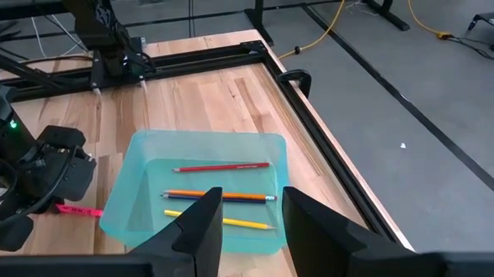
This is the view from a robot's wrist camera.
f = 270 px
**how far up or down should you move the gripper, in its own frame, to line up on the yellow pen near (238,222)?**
Move 19.6 cm down.

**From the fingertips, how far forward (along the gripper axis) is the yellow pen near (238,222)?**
About 26.2 cm along the axis.

